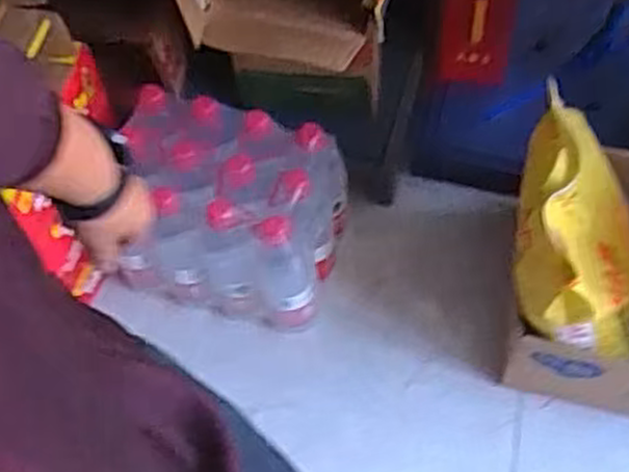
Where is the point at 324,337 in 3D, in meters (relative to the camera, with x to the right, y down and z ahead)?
(0.020, 0.175, 1.427)

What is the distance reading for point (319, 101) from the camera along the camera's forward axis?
138.3 centimetres

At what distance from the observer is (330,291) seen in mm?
1436

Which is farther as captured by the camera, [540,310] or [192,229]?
[192,229]

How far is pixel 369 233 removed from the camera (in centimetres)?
151.1

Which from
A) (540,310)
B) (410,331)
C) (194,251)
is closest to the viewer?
(540,310)

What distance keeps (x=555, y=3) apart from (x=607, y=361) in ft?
2.473

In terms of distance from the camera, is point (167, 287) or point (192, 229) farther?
point (167, 287)

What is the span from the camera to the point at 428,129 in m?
1.534

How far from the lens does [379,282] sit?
1.458 metres

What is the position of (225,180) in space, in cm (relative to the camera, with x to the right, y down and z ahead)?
(-13.7, -8.7, 131.4)

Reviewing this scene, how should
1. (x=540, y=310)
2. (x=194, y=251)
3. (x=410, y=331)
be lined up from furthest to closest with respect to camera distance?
(x=410, y=331)
(x=194, y=251)
(x=540, y=310)

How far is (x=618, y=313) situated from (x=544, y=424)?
31.6 centimetres

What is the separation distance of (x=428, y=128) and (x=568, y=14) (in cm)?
36.7

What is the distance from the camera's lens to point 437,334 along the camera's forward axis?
4.628 feet

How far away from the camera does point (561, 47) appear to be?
154.0 cm

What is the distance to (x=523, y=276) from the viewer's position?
1.101m

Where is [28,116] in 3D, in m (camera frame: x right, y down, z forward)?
(-0.161, -0.067, 0.489)

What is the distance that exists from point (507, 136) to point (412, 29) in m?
0.264

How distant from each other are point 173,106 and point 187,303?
1.128ft

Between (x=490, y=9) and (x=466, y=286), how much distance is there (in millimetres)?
496

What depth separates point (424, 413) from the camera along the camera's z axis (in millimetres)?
1370

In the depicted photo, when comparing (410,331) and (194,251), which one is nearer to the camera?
(194,251)
